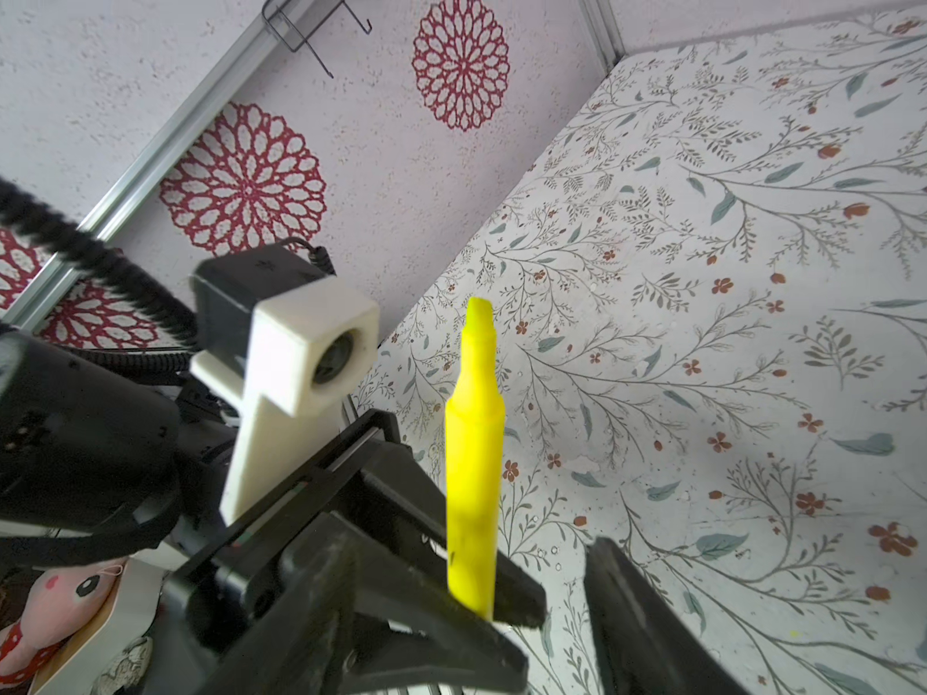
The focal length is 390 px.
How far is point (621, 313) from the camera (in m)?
0.395
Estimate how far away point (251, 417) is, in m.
0.117
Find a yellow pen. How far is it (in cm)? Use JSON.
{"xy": [471, 470], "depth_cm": 9.8}
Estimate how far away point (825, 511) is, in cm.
23.4
